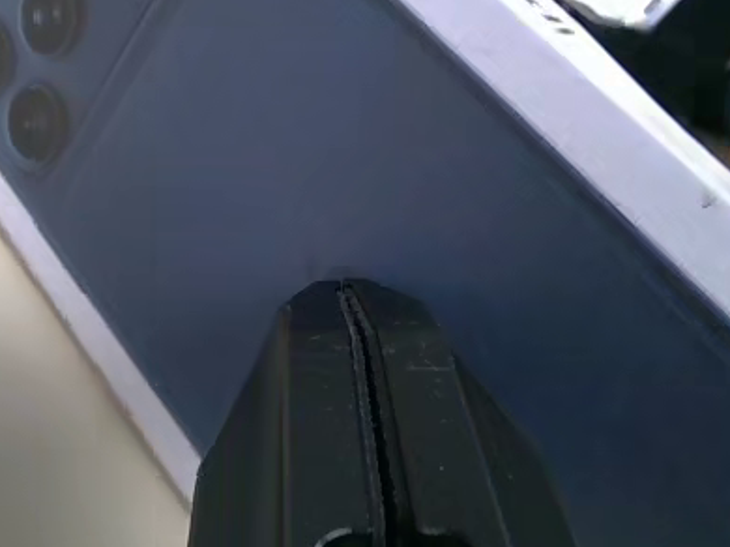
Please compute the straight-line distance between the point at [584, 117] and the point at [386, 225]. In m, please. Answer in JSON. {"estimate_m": 0.028}
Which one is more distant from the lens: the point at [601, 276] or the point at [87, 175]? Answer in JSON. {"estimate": "point at [87, 175]"}
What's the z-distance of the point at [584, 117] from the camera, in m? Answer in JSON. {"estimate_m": 0.087}
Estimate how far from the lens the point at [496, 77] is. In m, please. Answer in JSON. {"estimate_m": 0.091}
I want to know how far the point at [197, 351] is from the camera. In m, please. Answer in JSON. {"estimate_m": 0.118}
